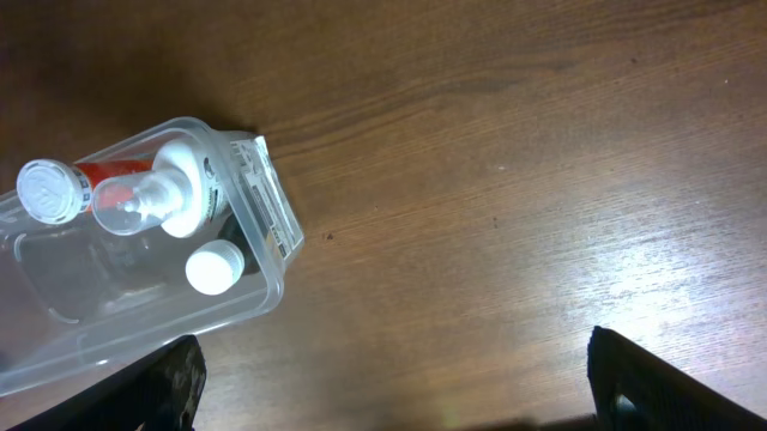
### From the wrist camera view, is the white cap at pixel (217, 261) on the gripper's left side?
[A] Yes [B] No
[A] Yes

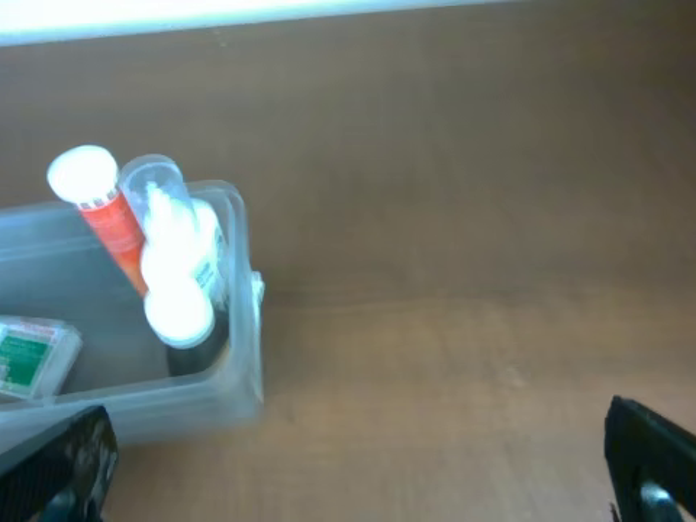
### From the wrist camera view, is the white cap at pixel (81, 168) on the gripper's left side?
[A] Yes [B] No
[A] Yes

